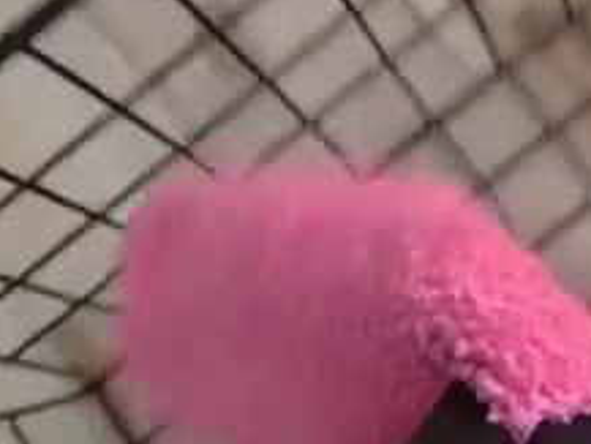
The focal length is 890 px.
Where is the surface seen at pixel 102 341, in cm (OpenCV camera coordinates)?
(-6.3, 4.0, 30.7)

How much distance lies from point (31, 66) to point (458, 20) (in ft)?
0.493

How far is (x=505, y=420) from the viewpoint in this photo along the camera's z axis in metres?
0.089

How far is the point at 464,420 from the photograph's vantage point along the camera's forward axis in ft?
0.291

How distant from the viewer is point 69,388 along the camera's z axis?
31.0cm

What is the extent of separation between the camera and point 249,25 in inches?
12.00

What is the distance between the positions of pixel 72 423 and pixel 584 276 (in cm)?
17.6

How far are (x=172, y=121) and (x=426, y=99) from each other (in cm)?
8.6

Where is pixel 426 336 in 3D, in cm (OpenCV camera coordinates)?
(1.6, 1.4, 10.7)

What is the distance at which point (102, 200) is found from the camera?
1.026 ft

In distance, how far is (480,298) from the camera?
0.343 ft

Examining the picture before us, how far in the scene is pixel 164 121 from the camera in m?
0.310

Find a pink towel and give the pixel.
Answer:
[360,320]

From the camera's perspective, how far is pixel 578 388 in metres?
0.096

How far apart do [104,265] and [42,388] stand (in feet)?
0.153
